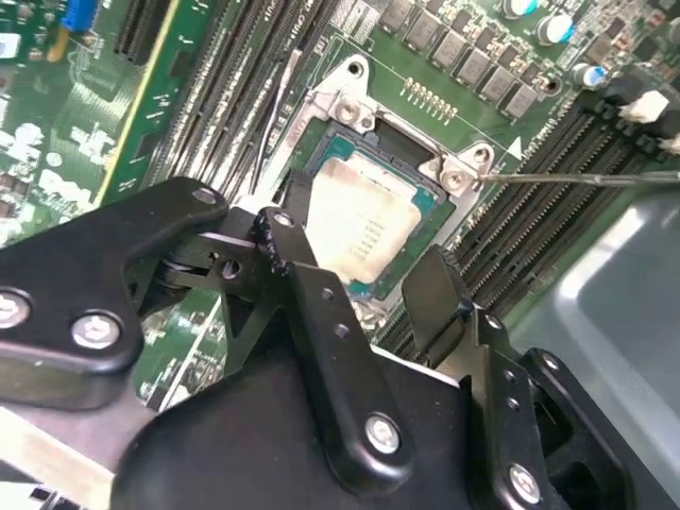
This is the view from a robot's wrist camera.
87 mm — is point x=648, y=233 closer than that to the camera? no
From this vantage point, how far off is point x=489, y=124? 154 mm
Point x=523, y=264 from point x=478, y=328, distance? 74 mm
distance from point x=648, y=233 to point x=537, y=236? 40 mm
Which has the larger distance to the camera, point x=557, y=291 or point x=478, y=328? point x=557, y=291
